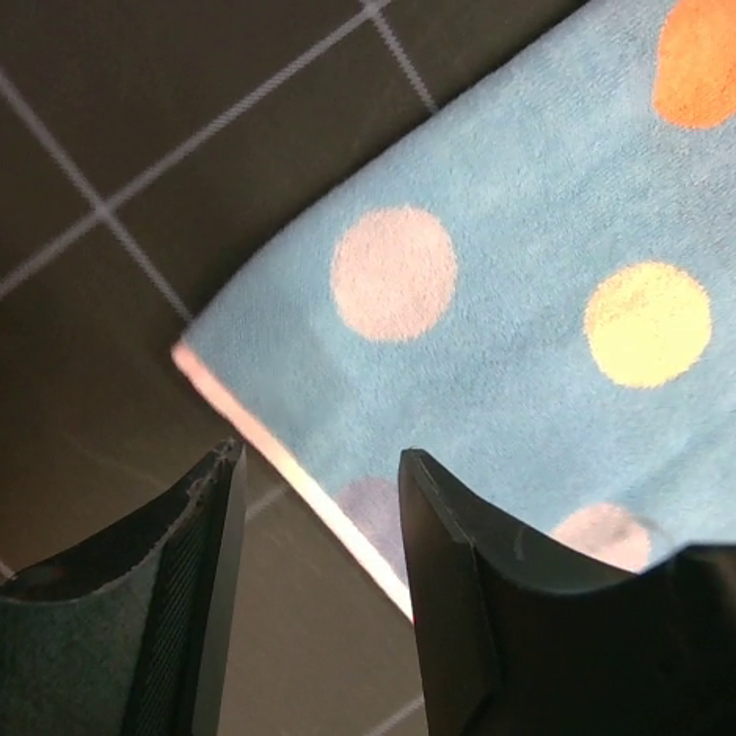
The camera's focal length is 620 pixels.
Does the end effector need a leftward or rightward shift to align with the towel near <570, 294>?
right

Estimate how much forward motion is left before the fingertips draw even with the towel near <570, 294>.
approx. 7.4 cm

